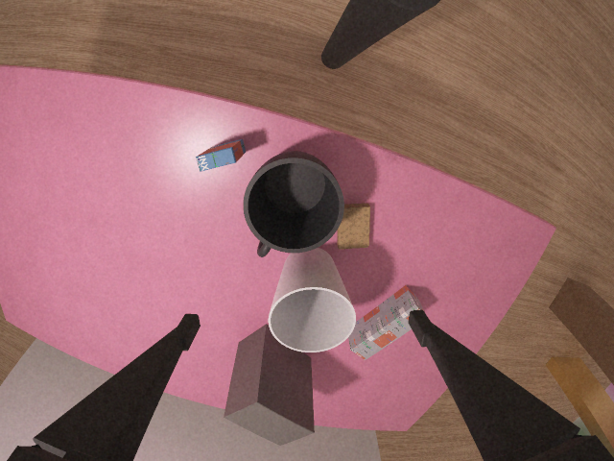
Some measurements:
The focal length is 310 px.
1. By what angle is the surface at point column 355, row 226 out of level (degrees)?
around 0°
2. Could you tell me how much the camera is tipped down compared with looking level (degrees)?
around 65°
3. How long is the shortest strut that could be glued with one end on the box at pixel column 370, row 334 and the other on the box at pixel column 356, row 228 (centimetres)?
around 9.7 cm
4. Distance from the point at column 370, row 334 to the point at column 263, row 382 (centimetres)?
around 16.4 cm
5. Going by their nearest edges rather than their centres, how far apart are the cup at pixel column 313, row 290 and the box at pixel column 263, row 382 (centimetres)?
around 7.2 cm
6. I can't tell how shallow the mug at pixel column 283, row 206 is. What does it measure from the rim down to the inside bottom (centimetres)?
around 8.0 cm
